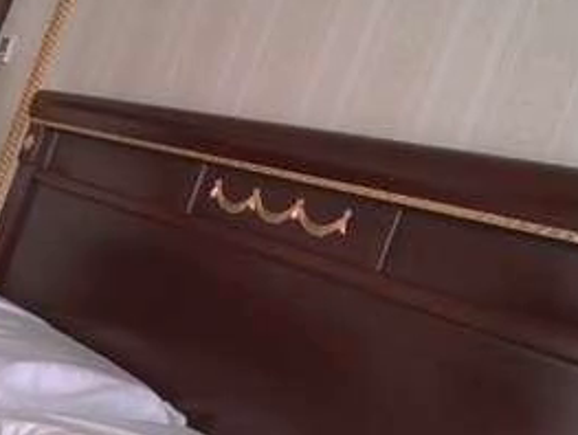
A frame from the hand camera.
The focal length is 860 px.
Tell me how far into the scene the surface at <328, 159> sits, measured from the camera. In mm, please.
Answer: Looks like 1407mm.
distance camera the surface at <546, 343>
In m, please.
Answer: Close to 1.092m.
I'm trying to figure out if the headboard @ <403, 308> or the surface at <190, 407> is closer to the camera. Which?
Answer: The nearer one is the headboard @ <403, 308>.
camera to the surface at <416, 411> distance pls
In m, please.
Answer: About 1.183m.
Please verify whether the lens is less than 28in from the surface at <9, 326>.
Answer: Nope.
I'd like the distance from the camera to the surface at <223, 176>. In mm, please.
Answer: It's roughly 1591mm from the lens.
